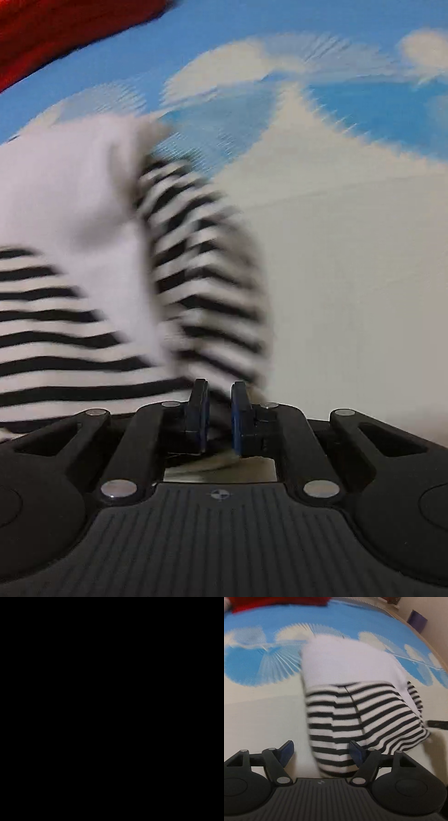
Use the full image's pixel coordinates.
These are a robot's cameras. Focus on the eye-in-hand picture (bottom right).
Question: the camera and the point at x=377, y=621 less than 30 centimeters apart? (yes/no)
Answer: no

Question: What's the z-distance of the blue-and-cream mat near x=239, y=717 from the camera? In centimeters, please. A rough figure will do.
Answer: around 20 centimeters

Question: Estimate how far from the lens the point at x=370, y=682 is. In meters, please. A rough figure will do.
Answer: around 0.22 meters

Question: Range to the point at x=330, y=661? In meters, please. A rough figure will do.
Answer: around 0.22 meters

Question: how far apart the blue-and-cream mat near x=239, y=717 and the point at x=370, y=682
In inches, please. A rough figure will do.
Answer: around 10 inches

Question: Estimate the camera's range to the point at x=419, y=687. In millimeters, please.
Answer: around 425 millimeters

